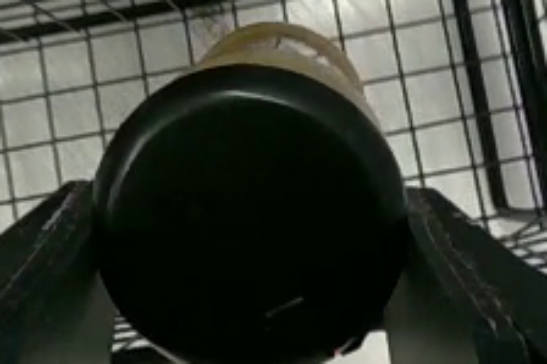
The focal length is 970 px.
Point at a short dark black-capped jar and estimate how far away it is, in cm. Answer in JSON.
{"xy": [250, 233], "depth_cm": 11.9}
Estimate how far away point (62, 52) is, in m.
0.282
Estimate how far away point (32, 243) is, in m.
0.113
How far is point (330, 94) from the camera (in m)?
0.121
